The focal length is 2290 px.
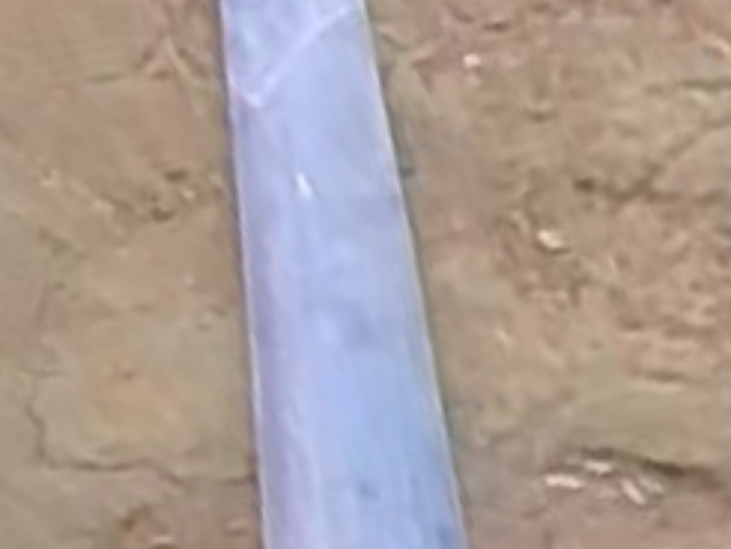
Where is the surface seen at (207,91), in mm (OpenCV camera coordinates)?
(-52, -60, 744)

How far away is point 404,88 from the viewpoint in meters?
0.754

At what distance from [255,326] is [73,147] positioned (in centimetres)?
12.7

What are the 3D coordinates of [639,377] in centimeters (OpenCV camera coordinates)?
(7.7, 2.9, 65.0)

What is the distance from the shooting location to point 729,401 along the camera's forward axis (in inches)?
25.19

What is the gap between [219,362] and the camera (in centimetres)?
64.1

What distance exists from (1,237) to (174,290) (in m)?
0.058

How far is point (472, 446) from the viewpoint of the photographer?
61.8 cm

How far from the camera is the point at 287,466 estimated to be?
0.590 metres

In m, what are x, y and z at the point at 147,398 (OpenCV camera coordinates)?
(-0.060, 0.034, 0.632)

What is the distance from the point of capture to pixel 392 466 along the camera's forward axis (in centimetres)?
58.9

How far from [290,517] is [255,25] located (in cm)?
21.0

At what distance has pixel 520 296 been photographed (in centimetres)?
67.8

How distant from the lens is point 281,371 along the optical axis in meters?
0.617

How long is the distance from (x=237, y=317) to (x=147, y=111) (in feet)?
0.364

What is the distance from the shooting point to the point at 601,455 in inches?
24.41

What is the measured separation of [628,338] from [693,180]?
7.5 centimetres

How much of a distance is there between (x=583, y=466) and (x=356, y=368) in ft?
0.216
